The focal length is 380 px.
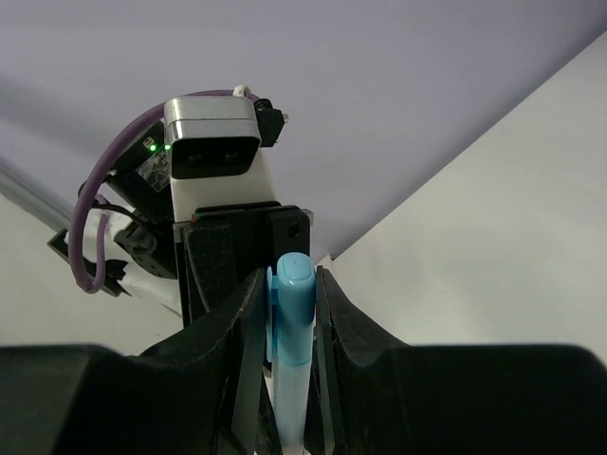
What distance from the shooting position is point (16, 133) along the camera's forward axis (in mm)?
633

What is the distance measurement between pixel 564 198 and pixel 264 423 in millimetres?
400

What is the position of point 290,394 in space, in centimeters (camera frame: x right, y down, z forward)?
(-0.6, 7.1, 16.1)

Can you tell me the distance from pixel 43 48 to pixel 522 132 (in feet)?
2.389

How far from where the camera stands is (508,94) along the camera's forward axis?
64.3 cm

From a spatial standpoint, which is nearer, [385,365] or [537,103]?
[385,365]

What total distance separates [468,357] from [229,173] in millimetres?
175

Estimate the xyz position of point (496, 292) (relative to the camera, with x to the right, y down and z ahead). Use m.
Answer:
(0.201, 0.065, 0.391)

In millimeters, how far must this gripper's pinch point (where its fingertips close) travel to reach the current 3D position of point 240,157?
72

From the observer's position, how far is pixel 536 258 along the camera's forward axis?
382 millimetres

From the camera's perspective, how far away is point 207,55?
0.592 meters

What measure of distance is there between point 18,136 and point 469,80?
2.548 ft

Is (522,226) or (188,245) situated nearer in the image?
(188,245)

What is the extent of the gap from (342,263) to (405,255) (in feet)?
0.479

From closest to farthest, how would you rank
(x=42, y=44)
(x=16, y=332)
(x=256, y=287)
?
(x=256, y=287), (x=42, y=44), (x=16, y=332)

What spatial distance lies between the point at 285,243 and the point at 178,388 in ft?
0.494

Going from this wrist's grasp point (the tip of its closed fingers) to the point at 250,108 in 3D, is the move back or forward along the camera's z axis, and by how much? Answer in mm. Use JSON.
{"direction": "forward", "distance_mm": 28}

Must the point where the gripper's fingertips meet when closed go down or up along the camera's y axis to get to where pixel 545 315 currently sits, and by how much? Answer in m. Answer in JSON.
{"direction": "down", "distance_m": 0.058}

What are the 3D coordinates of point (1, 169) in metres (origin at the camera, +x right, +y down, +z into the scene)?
(-0.540, -0.108, 0.659)

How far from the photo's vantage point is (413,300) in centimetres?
47.5

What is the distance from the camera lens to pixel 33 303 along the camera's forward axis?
719 millimetres

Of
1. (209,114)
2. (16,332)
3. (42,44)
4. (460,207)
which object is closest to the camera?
(209,114)

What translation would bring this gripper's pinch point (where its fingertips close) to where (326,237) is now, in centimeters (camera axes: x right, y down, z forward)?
(4.9, -0.5, 61.4)

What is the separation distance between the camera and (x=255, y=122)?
0.582 ft

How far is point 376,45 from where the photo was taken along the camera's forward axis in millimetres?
604

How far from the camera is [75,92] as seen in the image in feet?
1.990

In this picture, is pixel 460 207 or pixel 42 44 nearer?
pixel 460 207
